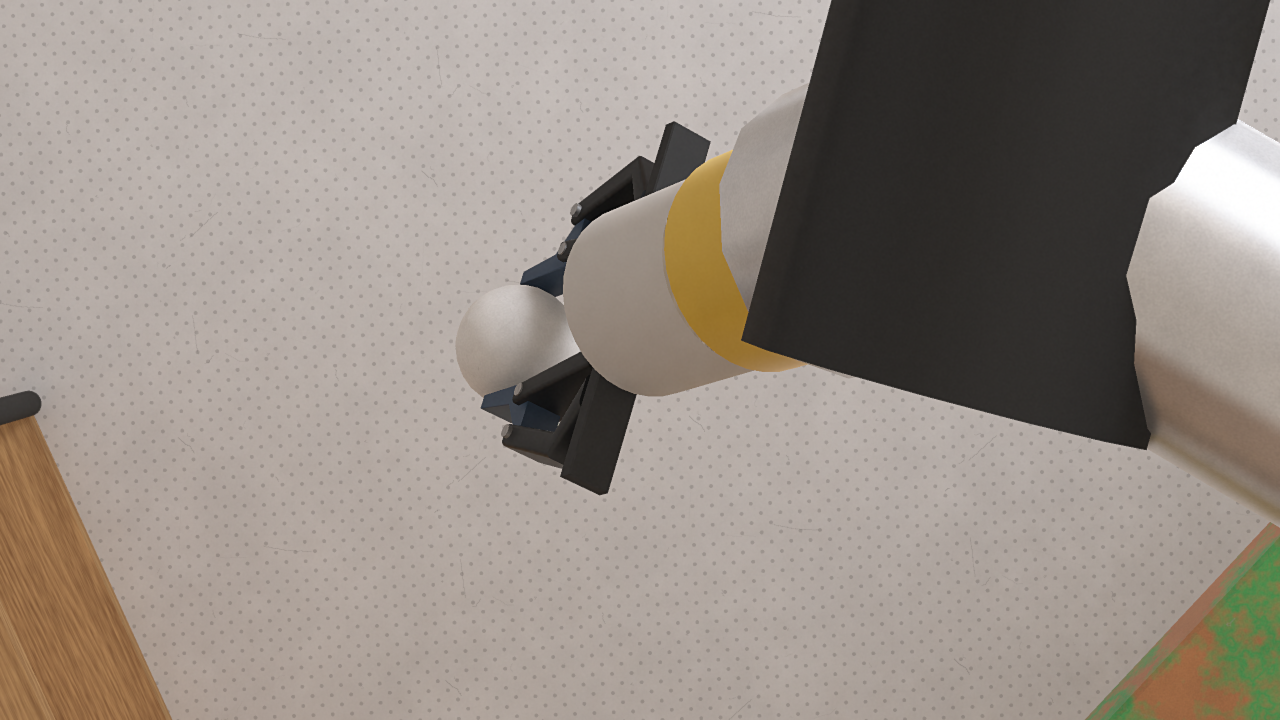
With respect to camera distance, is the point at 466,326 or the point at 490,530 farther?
the point at 490,530

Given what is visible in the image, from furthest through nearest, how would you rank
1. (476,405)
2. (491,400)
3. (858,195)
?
(476,405) → (491,400) → (858,195)

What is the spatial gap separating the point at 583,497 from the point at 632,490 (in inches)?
1.40

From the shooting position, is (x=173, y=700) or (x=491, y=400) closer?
(x=491, y=400)

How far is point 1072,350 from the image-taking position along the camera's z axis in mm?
584

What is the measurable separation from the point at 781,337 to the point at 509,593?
1172mm

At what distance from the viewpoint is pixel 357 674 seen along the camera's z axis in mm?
1761

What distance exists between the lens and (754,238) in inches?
25.71

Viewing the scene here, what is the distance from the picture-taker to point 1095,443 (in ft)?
5.747

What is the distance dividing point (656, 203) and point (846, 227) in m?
0.141

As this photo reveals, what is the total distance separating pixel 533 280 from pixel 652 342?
12.2cm

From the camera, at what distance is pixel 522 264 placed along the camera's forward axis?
174.6 cm

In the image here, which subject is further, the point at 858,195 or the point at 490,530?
the point at 490,530

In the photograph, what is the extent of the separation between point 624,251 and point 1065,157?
186mm

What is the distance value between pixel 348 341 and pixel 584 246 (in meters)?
1.012

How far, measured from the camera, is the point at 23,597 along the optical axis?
1.743 metres

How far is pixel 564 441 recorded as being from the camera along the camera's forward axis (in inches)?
30.22

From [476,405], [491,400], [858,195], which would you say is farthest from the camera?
[476,405]

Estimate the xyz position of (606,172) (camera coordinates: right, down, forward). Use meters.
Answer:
(-0.024, -0.134, 1.742)

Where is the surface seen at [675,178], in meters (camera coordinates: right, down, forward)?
(0.012, -0.059, 0.792)

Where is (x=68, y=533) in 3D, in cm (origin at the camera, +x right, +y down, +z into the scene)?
(-40.7, 12.4, 174.1)

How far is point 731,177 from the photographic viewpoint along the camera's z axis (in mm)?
665

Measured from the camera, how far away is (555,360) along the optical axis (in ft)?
2.716
